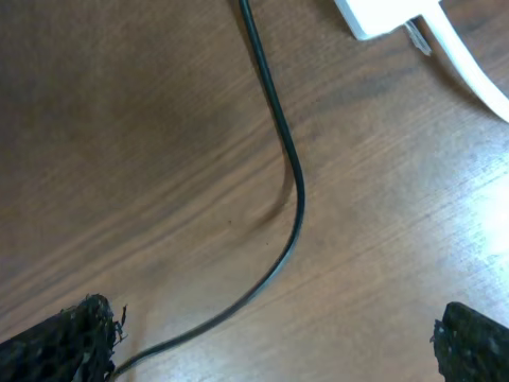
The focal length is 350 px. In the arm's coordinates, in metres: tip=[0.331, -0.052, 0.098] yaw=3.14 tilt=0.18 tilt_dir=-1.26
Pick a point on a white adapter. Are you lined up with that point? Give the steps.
White adapter: at (374, 16)
Where the gripper would land: (290, 203)
Gap right in the picture ≈ 0.037 m
Gap up in the picture ≈ 0.093 m
Picture right, in the arm's axes = (cos(yaw), sin(yaw)) = (cos(3.14), sin(3.14)) = (-1.000, 0.002)
Picture up, in the arm's axes = (-sin(yaw), cos(yaw)) = (-0.002, -1.000)
Move = gap right × picture right + gap up × picture up = 0.037 × (-1.000, 0.002) + 0.093 × (-0.002, -1.000) = (-0.037, -0.093) m
Target = tip + move = (0.331, -0.052) + (-0.037, -0.093) = (0.294, -0.145) m
Length of the move = √((-0.037)² + (-0.093)²) = 0.100 m
Lined up (within 0.02 m)? 0.100 ≥ 0.02, so no
